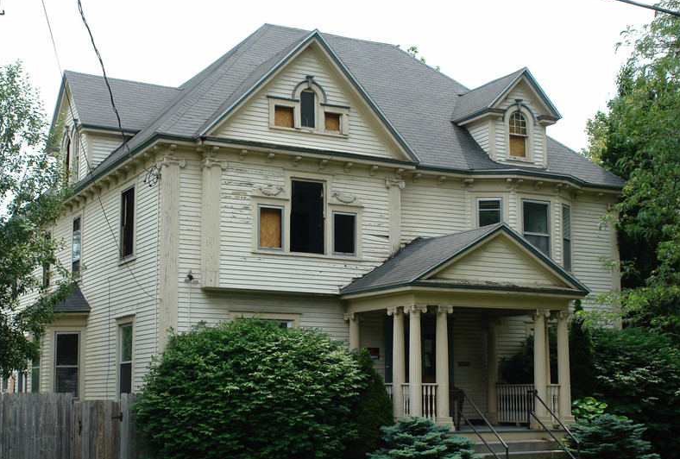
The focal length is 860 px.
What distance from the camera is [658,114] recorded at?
1754 centimetres

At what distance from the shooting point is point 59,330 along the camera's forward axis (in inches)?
892

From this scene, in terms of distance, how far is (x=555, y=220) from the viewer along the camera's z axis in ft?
76.6

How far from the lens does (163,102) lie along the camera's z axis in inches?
995

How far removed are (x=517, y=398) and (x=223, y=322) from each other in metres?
7.61

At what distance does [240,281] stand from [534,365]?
23.4 feet

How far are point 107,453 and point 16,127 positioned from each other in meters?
7.53

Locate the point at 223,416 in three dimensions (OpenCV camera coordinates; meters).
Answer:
(-2.24, 3.58, 16.39)

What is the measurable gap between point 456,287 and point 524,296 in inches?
73.9

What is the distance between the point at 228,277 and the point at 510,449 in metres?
7.07

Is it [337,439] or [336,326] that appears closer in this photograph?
[337,439]

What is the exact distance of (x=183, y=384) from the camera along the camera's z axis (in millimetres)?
16559

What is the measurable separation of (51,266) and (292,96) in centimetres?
990

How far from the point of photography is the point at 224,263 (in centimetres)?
1923

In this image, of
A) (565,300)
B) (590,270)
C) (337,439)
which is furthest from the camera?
(590,270)

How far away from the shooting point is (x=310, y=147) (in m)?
20.4

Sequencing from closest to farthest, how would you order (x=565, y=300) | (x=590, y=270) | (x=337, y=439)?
(x=337, y=439) < (x=565, y=300) < (x=590, y=270)

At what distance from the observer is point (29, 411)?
16.7 meters

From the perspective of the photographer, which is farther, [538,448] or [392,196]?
[392,196]

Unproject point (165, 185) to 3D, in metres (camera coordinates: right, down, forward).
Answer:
(-3.86, -0.98, 18.94)

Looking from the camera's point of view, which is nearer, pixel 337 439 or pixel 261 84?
pixel 337 439

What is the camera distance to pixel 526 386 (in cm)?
2055

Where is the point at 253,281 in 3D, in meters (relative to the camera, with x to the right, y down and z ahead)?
(-1.96, 1.18, 19.46)
